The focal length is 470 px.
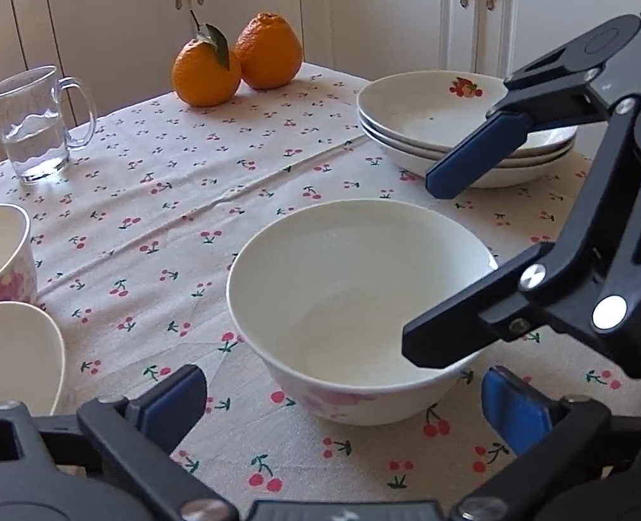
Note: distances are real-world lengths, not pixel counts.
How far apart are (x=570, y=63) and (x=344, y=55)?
1278 millimetres

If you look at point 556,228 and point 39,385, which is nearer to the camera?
point 39,385

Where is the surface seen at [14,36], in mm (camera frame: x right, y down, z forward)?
(-730, -523, 855)

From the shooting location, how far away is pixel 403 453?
182 millimetres

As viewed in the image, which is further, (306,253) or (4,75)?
(4,75)

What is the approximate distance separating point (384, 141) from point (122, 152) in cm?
26.0

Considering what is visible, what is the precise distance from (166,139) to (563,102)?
0.381 m

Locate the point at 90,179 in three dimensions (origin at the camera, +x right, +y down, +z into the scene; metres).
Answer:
(-0.211, -0.073, 0.394)

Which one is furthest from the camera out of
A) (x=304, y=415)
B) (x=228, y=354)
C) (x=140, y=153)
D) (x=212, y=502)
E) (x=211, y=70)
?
(x=211, y=70)

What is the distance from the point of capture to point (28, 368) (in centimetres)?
19.1

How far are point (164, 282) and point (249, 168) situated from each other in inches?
5.68

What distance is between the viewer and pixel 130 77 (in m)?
1.124

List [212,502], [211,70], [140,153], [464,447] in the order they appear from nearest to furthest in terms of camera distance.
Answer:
[212,502]
[464,447]
[140,153]
[211,70]

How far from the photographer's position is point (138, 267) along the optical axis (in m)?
0.289

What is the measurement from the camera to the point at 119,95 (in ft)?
3.697

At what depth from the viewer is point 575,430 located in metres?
0.077

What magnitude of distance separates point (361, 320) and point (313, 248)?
0.041m

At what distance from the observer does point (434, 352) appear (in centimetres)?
13.3

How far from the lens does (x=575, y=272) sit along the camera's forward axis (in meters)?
0.100

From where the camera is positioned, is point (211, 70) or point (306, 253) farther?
point (211, 70)

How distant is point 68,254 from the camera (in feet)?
1.006

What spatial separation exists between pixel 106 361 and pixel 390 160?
0.266 meters

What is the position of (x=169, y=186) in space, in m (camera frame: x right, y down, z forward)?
(-0.123, -0.060, 0.369)
